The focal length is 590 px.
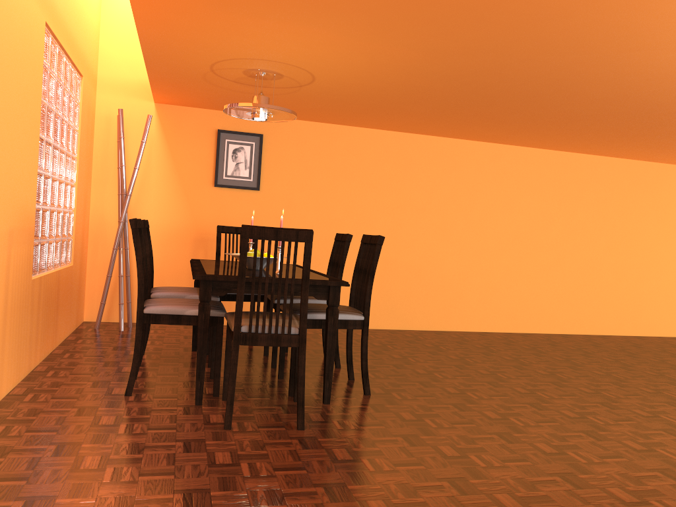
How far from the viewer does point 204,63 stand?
132 inches

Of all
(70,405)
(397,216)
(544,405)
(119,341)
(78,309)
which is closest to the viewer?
(70,405)

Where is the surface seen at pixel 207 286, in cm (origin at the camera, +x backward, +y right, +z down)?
(-254, -57, 14)

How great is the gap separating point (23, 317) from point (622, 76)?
321 centimetres

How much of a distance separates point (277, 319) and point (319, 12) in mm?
1294

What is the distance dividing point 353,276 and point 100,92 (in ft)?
8.64

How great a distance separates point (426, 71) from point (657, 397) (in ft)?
7.33

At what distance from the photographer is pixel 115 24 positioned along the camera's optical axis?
443cm

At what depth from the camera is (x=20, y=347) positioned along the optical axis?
2714 mm

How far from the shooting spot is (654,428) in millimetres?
2690

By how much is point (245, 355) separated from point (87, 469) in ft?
6.01

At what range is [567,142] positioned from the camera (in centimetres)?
500

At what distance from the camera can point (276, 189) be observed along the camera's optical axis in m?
4.80

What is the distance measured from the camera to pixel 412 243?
5129 millimetres

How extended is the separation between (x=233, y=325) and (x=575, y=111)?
2818 mm

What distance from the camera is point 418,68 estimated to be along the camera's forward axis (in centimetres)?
316

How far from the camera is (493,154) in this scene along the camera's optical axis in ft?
17.3

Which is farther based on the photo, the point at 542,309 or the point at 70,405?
the point at 542,309

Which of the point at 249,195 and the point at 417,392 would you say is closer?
the point at 417,392

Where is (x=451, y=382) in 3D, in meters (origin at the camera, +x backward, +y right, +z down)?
(-3.31, 0.64, 0.73)

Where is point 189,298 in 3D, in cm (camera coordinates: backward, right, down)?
(-323, -82, 25)

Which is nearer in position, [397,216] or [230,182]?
[230,182]

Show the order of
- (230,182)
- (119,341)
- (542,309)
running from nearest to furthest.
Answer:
1. (119,341)
2. (230,182)
3. (542,309)
